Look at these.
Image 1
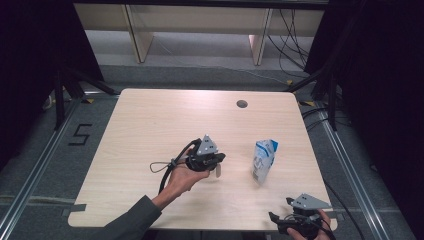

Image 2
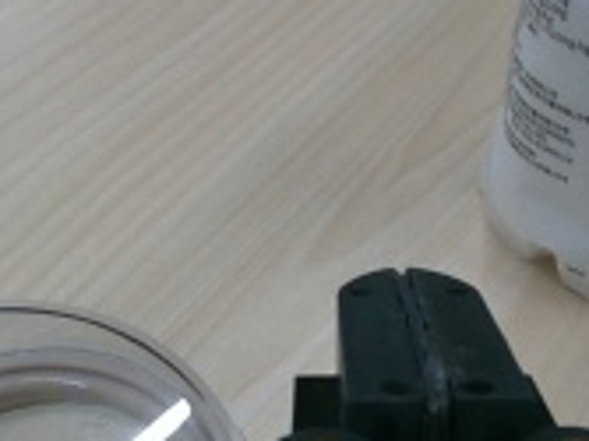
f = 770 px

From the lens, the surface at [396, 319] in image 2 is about 10.9 cm away.
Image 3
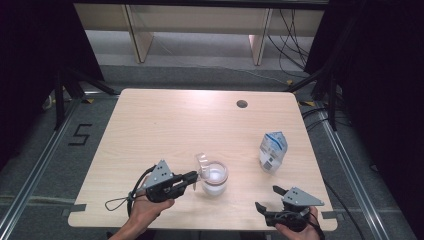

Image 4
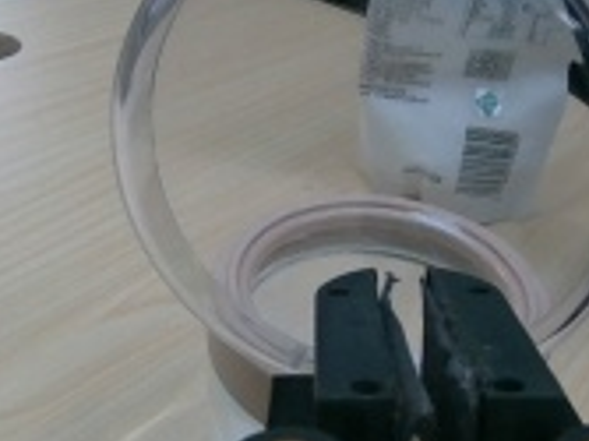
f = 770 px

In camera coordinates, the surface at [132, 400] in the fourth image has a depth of 26.2 cm.
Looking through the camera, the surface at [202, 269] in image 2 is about 25.9 cm away.
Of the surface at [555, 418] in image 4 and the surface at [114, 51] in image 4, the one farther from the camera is the surface at [114, 51] in image 4.
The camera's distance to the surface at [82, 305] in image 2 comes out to 25.3 cm.
